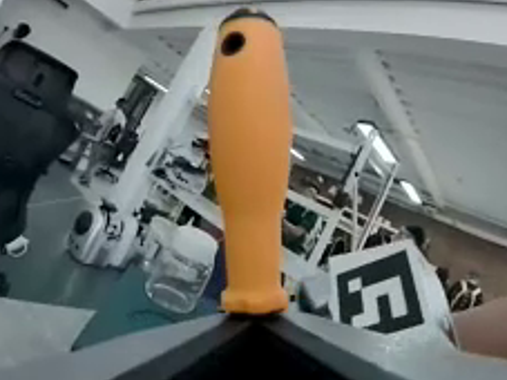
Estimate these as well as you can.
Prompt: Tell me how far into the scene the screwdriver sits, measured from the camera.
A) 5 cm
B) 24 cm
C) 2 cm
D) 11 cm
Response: D)

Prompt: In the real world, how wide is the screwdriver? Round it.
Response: 3 cm

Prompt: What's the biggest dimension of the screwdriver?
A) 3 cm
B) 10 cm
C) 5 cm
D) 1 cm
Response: B)

